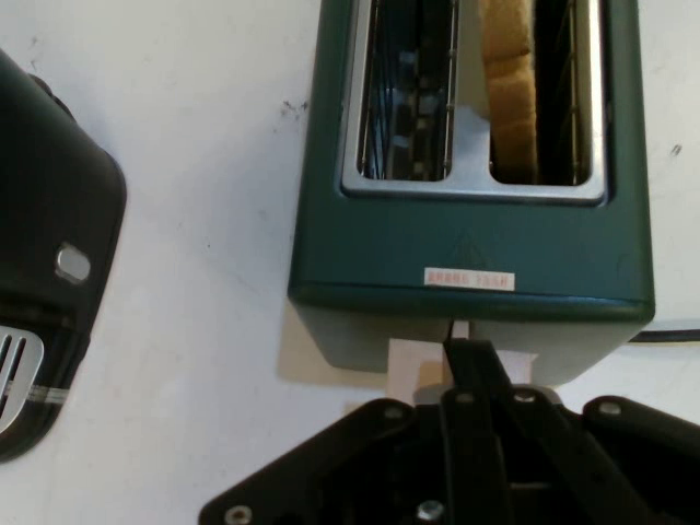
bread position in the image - x=510, y=88
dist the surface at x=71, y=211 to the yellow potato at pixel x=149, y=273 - Yellow potato not found.
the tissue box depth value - Not in this picture.
